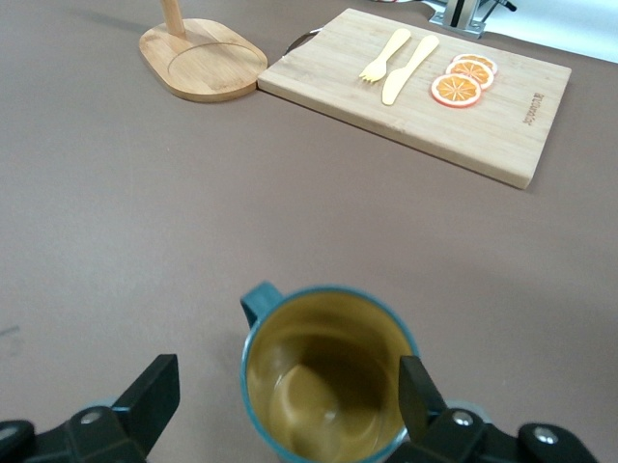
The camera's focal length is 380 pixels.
What's the depth to the cup at (324,346)? Use centimetres.
About 23 cm from the camera.

Should the TCP slide left or right to align with the cup at (324,346)?
Right.

